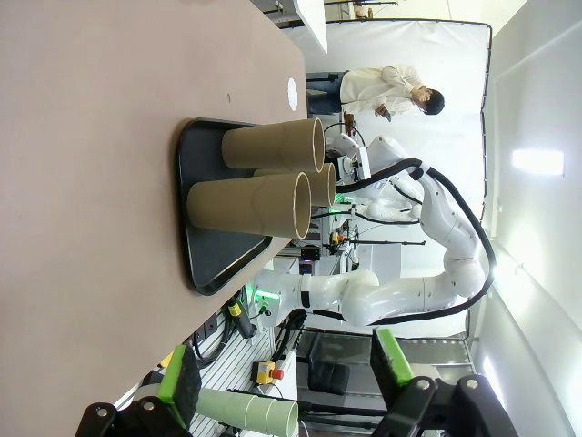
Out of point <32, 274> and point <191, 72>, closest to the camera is point <32, 274>.
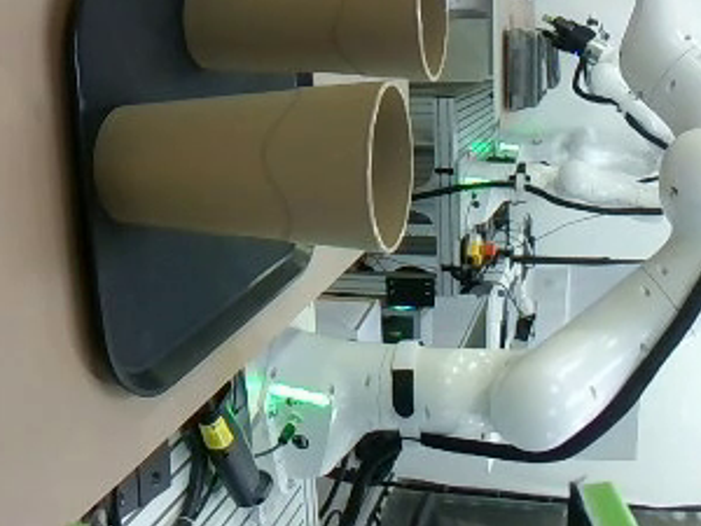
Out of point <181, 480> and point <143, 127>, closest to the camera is point <143, 127>.
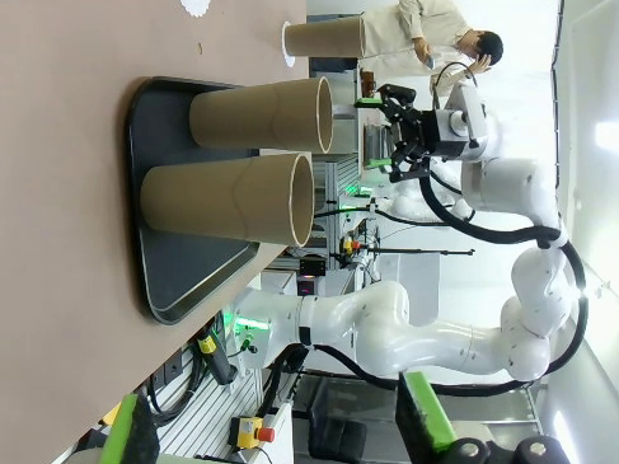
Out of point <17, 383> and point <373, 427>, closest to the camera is point <17, 383>.
